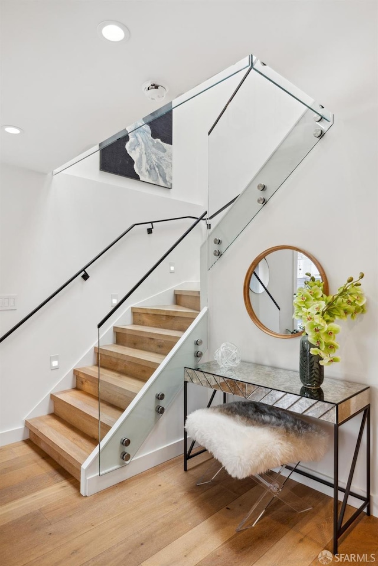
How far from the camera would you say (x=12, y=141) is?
259cm

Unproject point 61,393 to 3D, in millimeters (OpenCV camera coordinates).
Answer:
(-1205, 1045, 3311)

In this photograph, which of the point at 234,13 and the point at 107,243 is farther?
the point at 107,243

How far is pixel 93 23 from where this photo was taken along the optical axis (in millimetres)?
1449

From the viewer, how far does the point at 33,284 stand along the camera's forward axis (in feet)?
10.5

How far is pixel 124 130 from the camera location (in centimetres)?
240

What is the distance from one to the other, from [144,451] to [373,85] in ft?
9.13

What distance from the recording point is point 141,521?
6.60 ft

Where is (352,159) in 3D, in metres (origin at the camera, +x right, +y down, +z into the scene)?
(1.01, -0.76, 2.15)

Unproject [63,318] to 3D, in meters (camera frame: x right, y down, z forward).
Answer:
(-1.22, 0.34, 3.40)

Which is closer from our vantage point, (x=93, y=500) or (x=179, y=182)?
(x=93, y=500)

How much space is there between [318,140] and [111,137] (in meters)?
1.44

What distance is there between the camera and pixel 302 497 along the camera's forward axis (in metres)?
2.25

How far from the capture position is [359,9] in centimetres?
140

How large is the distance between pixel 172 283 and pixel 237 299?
22.2 inches

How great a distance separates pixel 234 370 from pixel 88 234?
2.11 meters

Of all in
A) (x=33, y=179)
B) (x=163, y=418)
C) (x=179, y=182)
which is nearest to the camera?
(x=163, y=418)

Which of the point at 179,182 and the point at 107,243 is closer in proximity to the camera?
the point at 107,243

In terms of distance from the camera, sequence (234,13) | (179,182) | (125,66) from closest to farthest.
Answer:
(234,13), (125,66), (179,182)

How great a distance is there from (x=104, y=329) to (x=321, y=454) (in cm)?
155

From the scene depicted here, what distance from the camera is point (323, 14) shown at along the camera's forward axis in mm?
1412

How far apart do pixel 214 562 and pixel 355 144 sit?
242 centimetres

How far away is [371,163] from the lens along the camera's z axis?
2.07m
